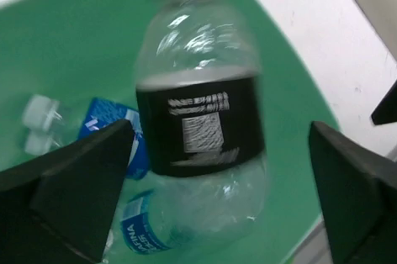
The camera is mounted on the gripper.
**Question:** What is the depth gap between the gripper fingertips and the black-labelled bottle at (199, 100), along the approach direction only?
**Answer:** 6 millimeters.

